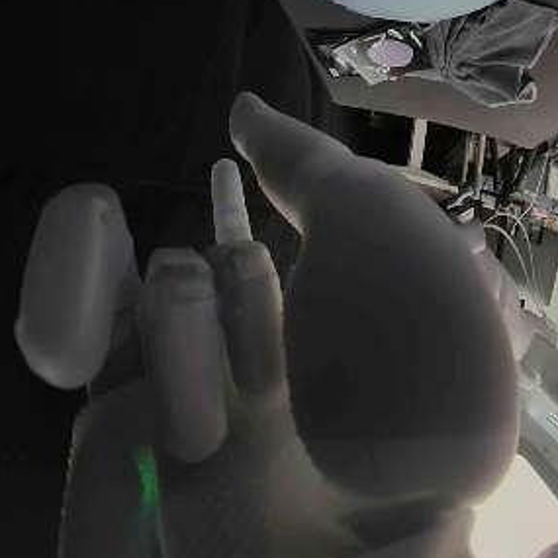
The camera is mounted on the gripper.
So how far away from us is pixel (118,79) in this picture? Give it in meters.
0.425 meters, roughly.

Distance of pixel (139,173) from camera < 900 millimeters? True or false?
True

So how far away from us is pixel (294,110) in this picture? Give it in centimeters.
The camera is 121.8 centimeters from pixel (294,110).

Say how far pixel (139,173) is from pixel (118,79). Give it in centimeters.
Around 18.4 centimeters, point to point.

